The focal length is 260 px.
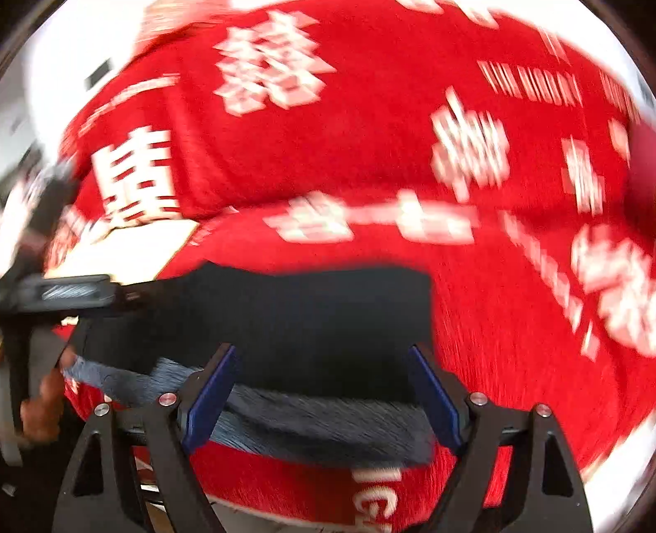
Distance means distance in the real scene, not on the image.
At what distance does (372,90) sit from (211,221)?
455 millimetres

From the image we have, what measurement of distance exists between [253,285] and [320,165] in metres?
0.330

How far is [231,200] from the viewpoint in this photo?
0.578 m

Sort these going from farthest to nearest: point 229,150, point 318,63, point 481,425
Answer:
point 229,150, point 318,63, point 481,425

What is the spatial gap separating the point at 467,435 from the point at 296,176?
533 millimetres

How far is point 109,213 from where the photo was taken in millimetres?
602

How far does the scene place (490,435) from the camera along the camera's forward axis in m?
0.053

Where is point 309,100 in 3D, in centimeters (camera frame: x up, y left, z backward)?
(33.4, 3.6, -43.5)

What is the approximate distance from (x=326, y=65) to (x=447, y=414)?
570 mm

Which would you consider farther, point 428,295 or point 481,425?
point 428,295

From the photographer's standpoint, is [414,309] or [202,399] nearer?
[202,399]

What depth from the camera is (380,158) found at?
468 millimetres

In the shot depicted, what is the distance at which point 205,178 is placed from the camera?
54.8cm

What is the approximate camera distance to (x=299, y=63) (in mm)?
406

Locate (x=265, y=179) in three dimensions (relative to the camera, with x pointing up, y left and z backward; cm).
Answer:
(19.4, 13.8, -53.2)

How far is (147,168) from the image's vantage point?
1.805 ft

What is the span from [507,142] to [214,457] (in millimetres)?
705

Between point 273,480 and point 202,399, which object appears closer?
point 202,399

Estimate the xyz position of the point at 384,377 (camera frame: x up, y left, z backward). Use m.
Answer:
(-0.079, -0.041, -0.168)

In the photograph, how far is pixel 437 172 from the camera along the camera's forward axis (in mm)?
464

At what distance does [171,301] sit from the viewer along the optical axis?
11.09 inches

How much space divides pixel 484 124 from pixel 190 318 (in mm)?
616

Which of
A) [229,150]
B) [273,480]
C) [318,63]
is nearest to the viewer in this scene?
[273,480]
